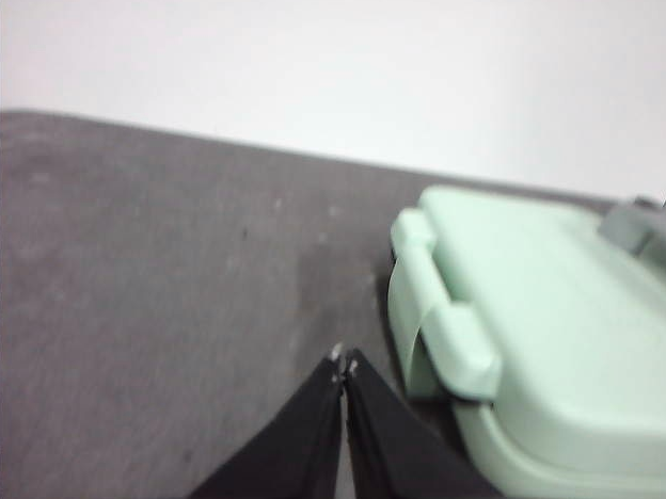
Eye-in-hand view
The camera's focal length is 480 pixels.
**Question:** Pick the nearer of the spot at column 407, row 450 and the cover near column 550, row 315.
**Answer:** That would be the spot at column 407, row 450.

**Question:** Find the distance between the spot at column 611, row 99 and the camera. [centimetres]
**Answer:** About 70.9 cm from the camera.

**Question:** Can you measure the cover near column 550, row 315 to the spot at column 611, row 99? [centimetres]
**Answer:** Somewhere around 59.1 cm.

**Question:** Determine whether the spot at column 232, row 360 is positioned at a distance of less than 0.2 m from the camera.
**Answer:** no

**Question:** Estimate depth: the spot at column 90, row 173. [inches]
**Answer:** 21.3 in, roughly.

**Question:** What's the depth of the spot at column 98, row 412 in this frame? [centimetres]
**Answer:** Roughly 26.6 cm.

